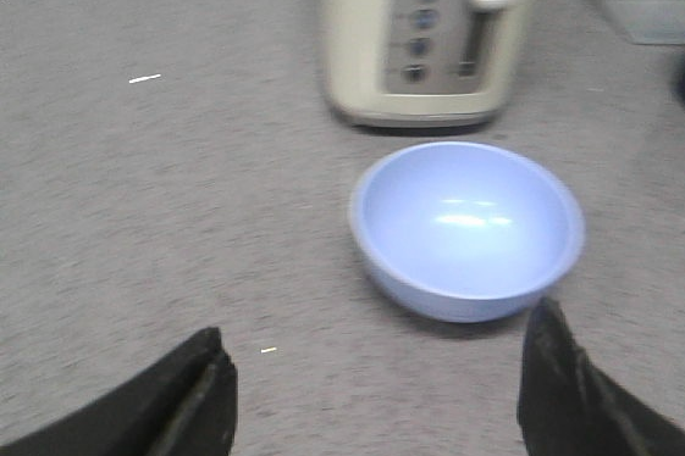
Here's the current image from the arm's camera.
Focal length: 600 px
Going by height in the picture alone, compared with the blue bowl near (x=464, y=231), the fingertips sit lower.
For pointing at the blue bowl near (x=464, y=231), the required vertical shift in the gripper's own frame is down.
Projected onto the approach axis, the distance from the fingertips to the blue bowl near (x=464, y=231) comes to 28.4 centimetres.
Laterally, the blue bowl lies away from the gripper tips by 5.4 centimetres right.
